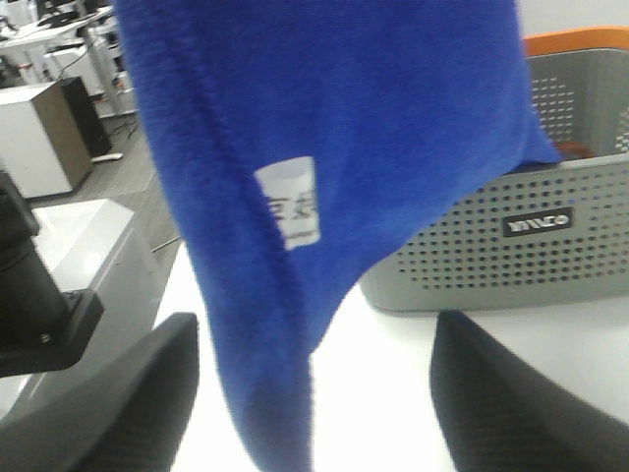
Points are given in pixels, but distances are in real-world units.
How far is pixel [68, 263] away from pixel [383, 263]? roughly 89.5 centimeters
closest to cam between pixel [36, 268] and pixel [97, 209]? pixel [36, 268]
What distance separates pixel [383, 263] from the camera? roughly 45.1 centimeters
depth of pixel [93, 111] roughly 262.5 centimeters
how far between pixel [614, 411] and pixel [104, 74] roughly 324.9 centimeters
Pixel [97, 209] and pixel [93, 111]: distance? roughly 157.7 centimeters
